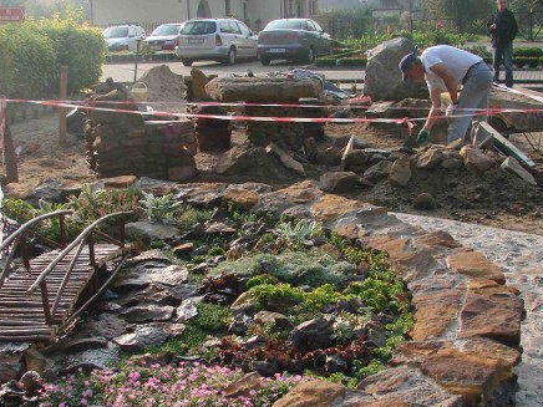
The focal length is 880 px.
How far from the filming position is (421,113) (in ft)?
42.9

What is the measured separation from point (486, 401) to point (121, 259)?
2830mm

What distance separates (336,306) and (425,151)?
542 centimetres

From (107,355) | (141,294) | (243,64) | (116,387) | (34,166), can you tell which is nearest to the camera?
(116,387)

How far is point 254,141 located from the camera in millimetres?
11445

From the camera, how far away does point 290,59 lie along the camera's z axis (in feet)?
93.7

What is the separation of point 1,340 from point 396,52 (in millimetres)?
11516

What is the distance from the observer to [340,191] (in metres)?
9.52

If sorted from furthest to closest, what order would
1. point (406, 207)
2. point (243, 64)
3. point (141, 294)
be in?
point (243, 64) → point (406, 207) → point (141, 294)

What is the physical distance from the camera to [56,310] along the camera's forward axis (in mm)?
4548

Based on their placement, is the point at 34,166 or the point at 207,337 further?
the point at 34,166

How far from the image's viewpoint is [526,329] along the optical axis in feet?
17.1

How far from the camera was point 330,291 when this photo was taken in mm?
4770

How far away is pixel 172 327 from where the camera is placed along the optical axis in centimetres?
454

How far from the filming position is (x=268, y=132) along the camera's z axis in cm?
1144

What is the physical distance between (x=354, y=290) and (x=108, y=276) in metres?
1.54

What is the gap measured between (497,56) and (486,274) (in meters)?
13.7

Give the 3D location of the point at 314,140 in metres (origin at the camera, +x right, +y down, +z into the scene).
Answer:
(0.57, -0.84, 11.61)

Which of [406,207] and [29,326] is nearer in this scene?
[29,326]

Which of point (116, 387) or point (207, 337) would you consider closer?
point (116, 387)

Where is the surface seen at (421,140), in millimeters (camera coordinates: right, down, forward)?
(1679, -711, 9825)

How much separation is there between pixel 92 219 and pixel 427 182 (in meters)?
4.19

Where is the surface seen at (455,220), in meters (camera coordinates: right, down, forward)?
(1.73, 0.16, 8.27)
